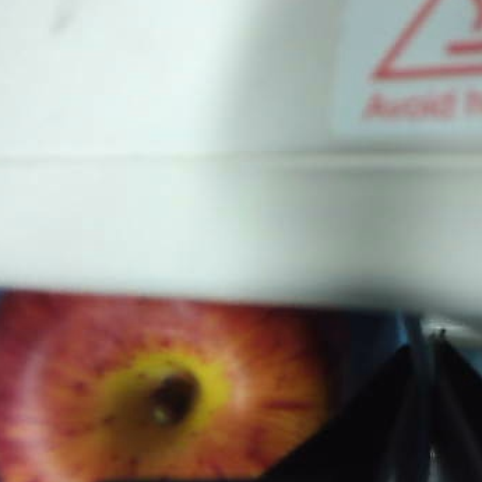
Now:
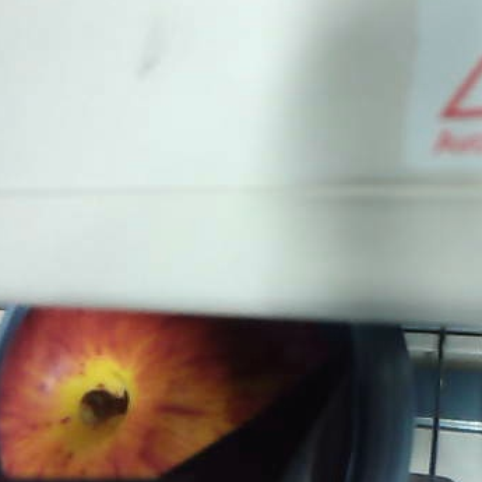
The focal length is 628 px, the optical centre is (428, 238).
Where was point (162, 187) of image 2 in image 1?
[77, 156]
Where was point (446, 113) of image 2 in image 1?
[378, 74]
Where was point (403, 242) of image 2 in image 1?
[329, 217]
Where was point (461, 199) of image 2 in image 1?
[393, 169]
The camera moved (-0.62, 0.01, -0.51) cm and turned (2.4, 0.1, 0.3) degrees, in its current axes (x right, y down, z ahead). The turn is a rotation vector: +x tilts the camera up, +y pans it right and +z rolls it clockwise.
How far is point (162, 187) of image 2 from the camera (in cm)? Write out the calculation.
Same point in image 1: (77, 156)
Lens distortion: small
Without the rotation = (77, 156) rotated by (-2.4, -0.1, -0.3) degrees = (77, 184)
Disparity in x = 77 - 162 = -85 px
Pixels from centre = 77 - 428 = -351 px
Depth = (focal length * move right - pixels from centre * move ahead) / disparity = (628 * (-0.62) - (-351) * (-0.51)) / (-85) = (-389.36 - 179.01) / (-85) = -568.37 / (-85) = 6.7 cm
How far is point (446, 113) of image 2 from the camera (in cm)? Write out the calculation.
Same point in image 1: (378, 74)
Lens distortion: small
Without the rotation = (378, 74) rotated by (-2.4, -0.1, -0.3) degrees = (377, 102)
Disparity in x = 377 - 446 = -69 px
Pixels from centre = 377 - 428 = -51 px
Depth = (focal length * move right - pixels from centre * move ahead) / disparity = (628 * (-0.62) - (-51) * (-0.51)) / (-69) = (-389.36 - 26.01) / (-69) = -415.37 / (-69) = 6.0 cm
